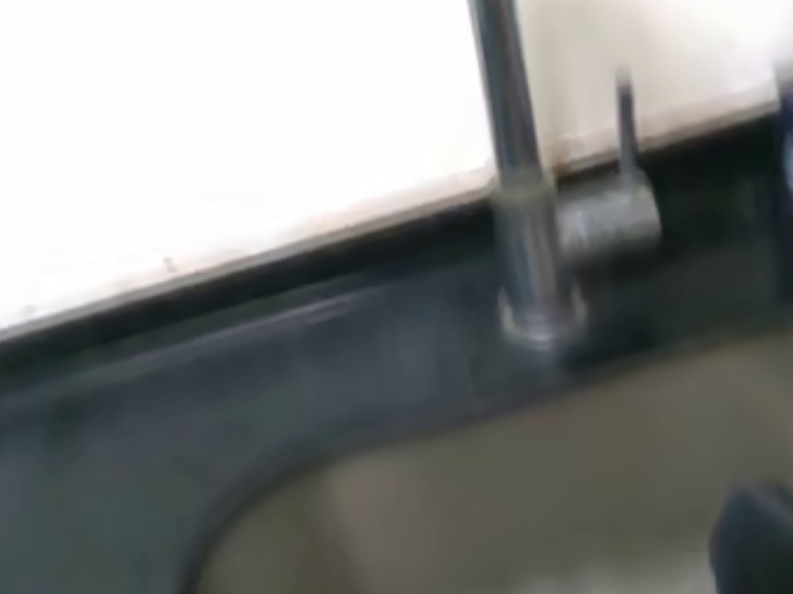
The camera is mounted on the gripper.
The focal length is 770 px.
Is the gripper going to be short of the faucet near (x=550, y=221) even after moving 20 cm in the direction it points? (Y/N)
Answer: Y
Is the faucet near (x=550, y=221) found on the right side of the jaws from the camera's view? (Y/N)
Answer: Y
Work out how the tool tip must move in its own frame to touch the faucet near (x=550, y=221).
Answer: 10.9 cm to the right, 12.2 cm down, 30.8 cm forward
